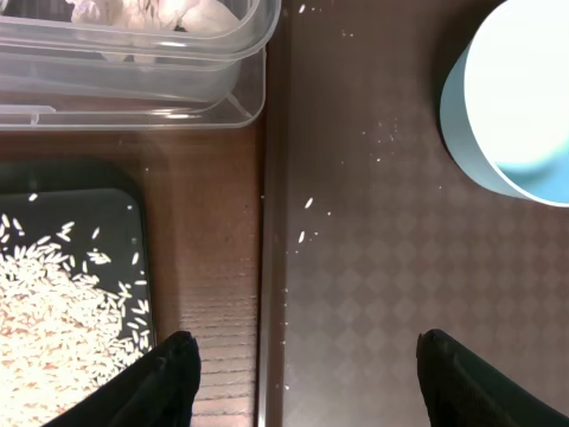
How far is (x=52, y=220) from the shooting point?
20.4 centimetres

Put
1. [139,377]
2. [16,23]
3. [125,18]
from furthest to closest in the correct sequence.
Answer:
[125,18] → [16,23] → [139,377]

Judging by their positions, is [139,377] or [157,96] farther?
[157,96]

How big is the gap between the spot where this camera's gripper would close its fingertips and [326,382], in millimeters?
143

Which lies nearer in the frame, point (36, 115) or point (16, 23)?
point (16, 23)

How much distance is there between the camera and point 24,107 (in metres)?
0.204

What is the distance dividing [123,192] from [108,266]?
1.56 inches

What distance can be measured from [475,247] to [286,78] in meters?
0.158

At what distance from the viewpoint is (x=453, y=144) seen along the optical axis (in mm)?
224

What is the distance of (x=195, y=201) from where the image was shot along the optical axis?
0.217m

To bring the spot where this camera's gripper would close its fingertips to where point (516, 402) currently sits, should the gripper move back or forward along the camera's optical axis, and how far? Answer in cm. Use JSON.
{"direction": "back", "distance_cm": 3.7}

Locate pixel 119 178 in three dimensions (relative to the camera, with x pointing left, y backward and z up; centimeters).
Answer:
(8.9, -21.2, 1.9)

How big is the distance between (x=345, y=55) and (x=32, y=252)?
0.204m

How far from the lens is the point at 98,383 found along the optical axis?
203 mm

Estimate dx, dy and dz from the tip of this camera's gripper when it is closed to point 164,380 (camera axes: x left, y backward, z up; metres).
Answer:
(0.027, 0.021, 0.002)

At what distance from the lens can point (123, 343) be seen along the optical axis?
206 mm

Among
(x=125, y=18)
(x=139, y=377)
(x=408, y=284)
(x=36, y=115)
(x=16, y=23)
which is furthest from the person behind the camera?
(x=408, y=284)

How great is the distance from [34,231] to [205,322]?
0.325 feet

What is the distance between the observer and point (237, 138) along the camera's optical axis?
0.222 metres

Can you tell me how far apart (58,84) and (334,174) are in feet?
0.507

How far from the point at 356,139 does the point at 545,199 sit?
0.362 feet

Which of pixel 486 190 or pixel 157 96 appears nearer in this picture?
pixel 157 96

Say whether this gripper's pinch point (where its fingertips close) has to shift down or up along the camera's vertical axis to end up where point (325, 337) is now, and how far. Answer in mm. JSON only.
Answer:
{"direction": "down", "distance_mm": 38}

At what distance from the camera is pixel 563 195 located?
21.6cm

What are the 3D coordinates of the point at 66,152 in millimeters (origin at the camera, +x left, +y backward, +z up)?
(114, -208, 32)

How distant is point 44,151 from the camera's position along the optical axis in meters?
0.207

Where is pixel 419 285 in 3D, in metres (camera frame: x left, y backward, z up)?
(-0.083, -0.233, -0.044)
